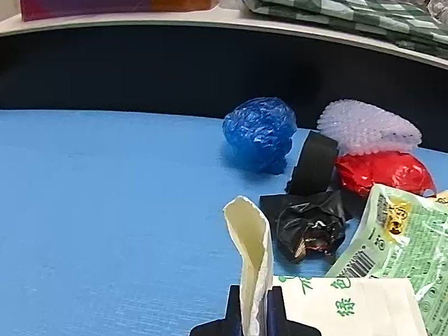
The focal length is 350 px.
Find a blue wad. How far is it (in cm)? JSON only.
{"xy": [260, 133], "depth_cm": 25.9}
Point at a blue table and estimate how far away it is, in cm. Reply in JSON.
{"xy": [28, 236], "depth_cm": 20.9}
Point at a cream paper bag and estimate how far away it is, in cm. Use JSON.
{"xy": [363, 328], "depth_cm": 16.5}
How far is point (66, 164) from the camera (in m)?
0.273
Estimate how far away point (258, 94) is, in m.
0.328
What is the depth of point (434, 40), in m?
0.290
